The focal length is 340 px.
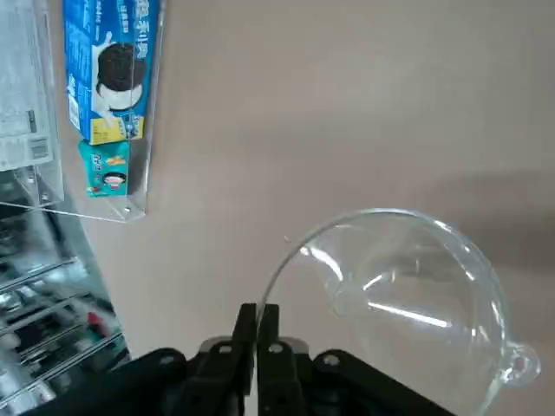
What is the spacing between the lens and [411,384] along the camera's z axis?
230 millimetres

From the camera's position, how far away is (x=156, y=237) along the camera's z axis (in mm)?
492

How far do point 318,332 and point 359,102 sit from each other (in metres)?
0.211

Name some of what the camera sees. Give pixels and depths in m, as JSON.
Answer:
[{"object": "funnel", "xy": [408, 291], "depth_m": 0.228}]

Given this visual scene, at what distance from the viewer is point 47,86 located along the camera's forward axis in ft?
1.196

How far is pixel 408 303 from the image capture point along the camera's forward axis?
0.755 feet

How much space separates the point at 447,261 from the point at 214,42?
26.6cm

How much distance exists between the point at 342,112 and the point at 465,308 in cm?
15.8

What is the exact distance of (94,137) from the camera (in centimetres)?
37.1

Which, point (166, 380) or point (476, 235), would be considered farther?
point (476, 235)

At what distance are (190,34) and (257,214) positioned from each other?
185 millimetres

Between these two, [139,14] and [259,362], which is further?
[139,14]

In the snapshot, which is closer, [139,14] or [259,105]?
[259,105]

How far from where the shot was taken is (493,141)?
196mm

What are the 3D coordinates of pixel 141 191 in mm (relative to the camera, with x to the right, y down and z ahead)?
(-191, -29, 467)

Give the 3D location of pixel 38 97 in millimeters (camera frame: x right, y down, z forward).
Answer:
(-265, -127, 368)

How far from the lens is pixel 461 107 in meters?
0.201

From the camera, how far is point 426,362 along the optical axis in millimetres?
227
